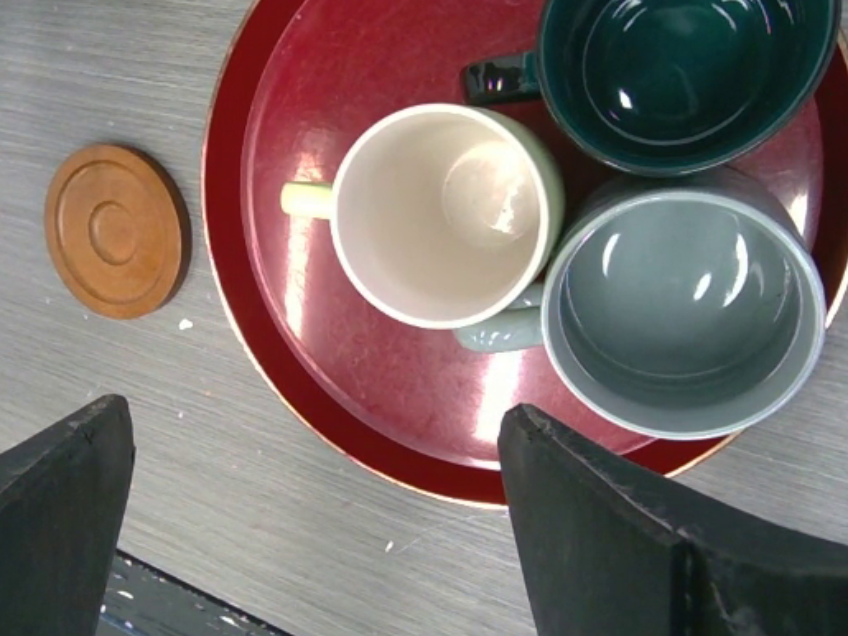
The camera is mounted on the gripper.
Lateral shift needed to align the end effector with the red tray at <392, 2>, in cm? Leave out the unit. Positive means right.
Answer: +3.5
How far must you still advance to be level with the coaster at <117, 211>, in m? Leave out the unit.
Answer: 0.259
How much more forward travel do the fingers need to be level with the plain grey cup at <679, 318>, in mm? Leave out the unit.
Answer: 127
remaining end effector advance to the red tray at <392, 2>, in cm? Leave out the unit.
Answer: 26.3
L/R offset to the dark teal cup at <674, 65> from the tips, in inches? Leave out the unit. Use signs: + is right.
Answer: +5.9
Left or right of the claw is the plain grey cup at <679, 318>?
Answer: right
